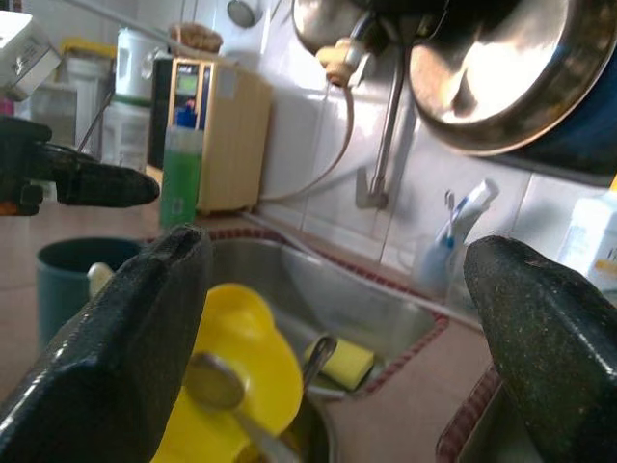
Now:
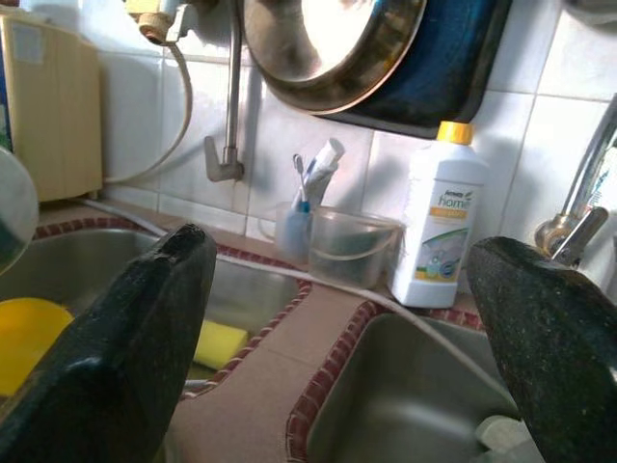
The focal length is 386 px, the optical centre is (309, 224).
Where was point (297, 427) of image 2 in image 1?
[446, 453]
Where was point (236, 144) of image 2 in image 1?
[384, 175]
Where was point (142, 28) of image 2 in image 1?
[328, 74]
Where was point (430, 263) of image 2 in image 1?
hidden
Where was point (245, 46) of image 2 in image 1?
[405, 87]
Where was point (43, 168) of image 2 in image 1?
[219, 182]
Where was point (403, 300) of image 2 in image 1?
hidden
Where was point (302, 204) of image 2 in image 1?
[446, 239]
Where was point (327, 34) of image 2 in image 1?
[495, 79]
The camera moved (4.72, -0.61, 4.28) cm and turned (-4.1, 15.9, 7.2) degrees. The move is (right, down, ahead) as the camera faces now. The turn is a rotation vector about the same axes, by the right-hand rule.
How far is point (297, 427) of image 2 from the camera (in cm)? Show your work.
In image 1: (446, 453)
Lens distortion: small
Without the rotation = (446, 453) rotated by (4.1, -15.9, -7.2) degrees = (354, 394)
Disparity in x = 354 - 297 = 57 px
Pixels from centre = 354 - 309 = 45 px
Depth = (focal length * move right - pixels from centre * move ahead) / disparity = (386 * 4.72 - 45 * 4.28) / 57 = (1821.92 - 192.6) / 57 = 1629.32 / 57 = 28.6 cm
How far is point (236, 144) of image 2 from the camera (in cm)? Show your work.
In image 1: (384, 175)
Lens distortion: small
Without the rotation = (384, 175) rotated by (4.1, -15.9, -7.2) degrees = (268, 145)
Disparity in x = 268 - 236 = 32 px
Pixels from centre = 268 - 309 = -41 px
Depth = (focal length * move right - pixels from centre * move ahead) / disparity = (386 * 4.72 - (-41) * 4.28) / 32 = (1821.92 - (-175.48)) / 32 = 1997.4 / 32 = 62.4 cm
